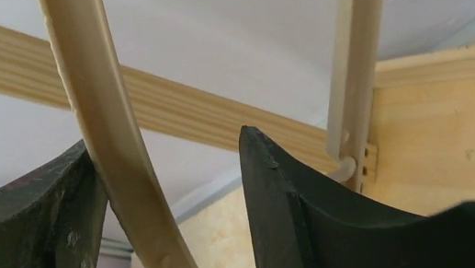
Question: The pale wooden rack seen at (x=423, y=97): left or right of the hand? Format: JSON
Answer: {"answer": "right"}

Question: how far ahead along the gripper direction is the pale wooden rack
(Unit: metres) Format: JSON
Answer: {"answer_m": 0.200}

